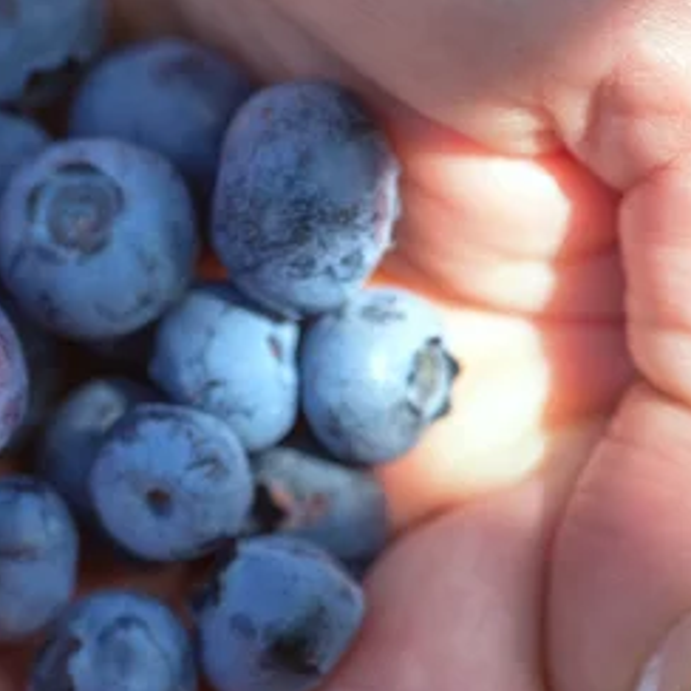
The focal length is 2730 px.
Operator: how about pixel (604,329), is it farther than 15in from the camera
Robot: No.
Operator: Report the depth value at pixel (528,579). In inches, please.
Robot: Pixel (528,579) appears at a camera distance of 8.3in.
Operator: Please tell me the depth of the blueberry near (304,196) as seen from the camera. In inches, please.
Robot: Relative to the camera, the blueberry near (304,196) sits at a depth of 8.4in.
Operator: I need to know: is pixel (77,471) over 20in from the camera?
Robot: No.
